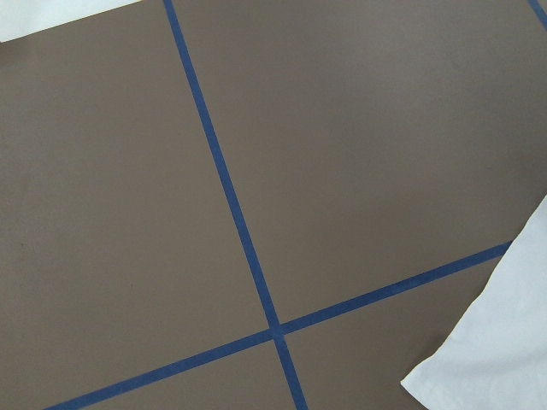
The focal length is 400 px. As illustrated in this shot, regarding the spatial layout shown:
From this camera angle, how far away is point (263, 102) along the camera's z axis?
42.7 centimetres

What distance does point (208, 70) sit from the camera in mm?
437

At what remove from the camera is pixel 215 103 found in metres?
0.427

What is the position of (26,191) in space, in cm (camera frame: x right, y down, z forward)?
(-25.1, -1.6, 40.4)

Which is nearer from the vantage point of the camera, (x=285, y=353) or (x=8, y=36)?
(x=285, y=353)

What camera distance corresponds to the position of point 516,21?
0.449 metres

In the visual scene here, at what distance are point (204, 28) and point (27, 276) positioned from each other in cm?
32.0

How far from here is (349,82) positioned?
432mm

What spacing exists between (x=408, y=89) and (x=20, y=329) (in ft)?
1.495

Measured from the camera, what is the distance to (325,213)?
0.395m

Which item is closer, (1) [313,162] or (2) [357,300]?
(2) [357,300]

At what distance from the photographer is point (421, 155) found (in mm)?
410

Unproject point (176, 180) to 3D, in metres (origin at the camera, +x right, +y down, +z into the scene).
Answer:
(-0.099, -0.027, 0.405)

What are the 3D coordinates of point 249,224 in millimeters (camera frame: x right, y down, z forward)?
(-24, 17, 393)

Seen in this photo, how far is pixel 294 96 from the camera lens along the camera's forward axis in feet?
1.405

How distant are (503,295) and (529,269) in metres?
0.036

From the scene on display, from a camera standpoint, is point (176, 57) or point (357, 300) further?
point (176, 57)

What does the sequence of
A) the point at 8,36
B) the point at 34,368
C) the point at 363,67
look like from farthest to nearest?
the point at 8,36 > the point at 363,67 > the point at 34,368

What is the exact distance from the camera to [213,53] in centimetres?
44.3

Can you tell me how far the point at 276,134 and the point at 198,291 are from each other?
178mm

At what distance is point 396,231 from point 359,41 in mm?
218

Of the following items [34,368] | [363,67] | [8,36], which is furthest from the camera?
[8,36]

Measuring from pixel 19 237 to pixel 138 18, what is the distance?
0.893 feet
